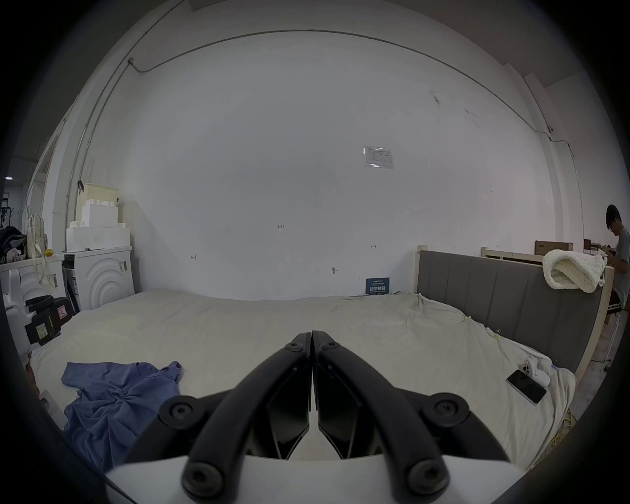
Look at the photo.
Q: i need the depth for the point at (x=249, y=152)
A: Approximately 1.116 m
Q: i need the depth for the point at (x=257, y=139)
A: Approximately 1.111 m
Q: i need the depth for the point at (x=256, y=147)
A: Approximately 1.116 m
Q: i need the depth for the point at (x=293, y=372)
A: Approximately 0.070 m
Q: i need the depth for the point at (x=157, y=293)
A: Approximately 1.006 m
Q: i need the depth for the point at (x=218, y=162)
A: Approximately 1.106 m
